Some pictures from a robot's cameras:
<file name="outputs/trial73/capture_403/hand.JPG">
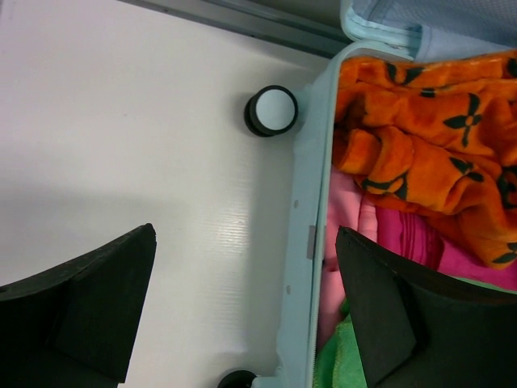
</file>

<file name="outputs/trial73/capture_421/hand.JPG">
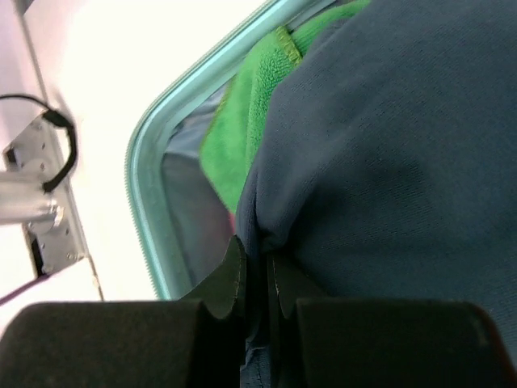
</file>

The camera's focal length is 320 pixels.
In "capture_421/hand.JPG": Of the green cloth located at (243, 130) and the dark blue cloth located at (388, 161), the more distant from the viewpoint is the green cloth.
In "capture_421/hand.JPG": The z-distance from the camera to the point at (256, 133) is 0.13 metres.
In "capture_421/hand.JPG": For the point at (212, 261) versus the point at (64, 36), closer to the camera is the point at (212, 261).
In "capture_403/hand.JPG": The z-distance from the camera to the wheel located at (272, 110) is 0.35 metres.
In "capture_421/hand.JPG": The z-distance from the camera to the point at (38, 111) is 0.42 metres.
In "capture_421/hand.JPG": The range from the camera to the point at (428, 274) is 0.09 metres.
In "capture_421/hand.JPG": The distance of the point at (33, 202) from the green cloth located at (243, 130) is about 0.36 metres.
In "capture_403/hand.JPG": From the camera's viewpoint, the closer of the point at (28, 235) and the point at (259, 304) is the point at (28, 235).
